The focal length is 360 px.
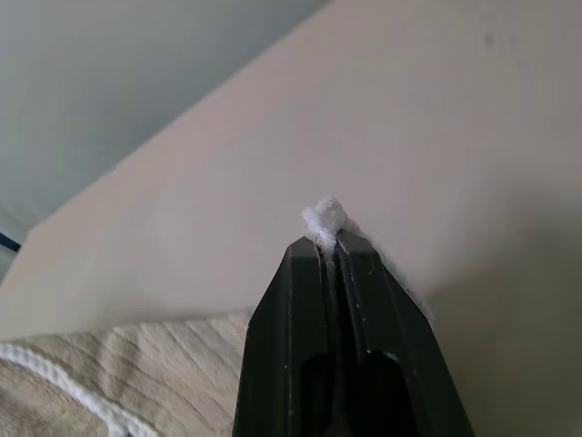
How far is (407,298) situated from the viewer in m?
0.067

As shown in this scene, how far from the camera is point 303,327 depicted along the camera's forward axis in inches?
2.43

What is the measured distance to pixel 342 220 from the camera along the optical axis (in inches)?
3.70

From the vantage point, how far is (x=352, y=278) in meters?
0.070

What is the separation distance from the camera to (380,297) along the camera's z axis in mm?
66

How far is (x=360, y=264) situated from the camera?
73 mm

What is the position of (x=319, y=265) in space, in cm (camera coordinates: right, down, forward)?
(0.7, 1.0, 7.6)

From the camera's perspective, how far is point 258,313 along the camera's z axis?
67 millimetres

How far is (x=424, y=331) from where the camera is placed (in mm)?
63

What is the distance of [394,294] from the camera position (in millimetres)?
67
